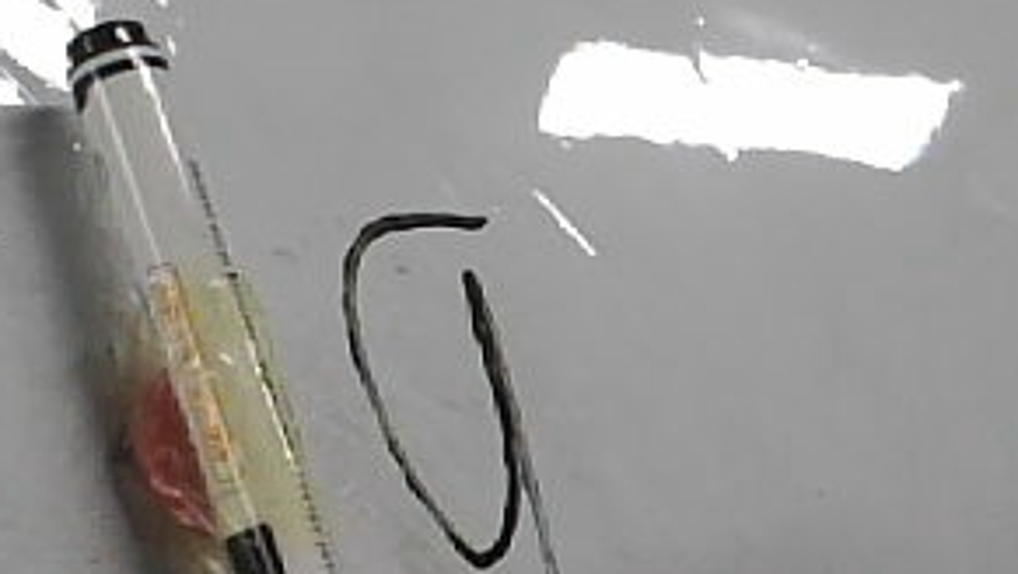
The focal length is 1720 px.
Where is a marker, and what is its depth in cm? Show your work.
Location: (201, 316)
Opposite edges: (165, 411), (275, 377)
Size in pixels = sqrt((275 - 165)^2 + (411 - 377)^2) = 115 px
True size ≈ 1.7 cm
Distance = focal length * true size / size in pixels = 1720 * 1.7 / 115 = 25.4 cm
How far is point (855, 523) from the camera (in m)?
0.374
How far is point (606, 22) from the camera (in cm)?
37.0
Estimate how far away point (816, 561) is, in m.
0.361
